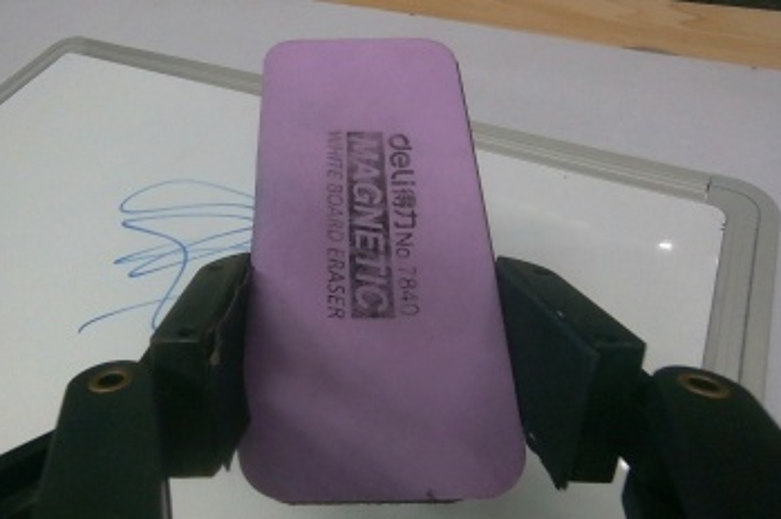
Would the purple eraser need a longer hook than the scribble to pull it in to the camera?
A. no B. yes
A.
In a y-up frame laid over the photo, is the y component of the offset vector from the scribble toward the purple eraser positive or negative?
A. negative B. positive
A.
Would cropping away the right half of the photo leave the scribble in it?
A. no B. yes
B.
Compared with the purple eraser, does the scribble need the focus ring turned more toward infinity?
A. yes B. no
A.
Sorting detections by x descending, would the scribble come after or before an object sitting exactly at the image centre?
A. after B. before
A.
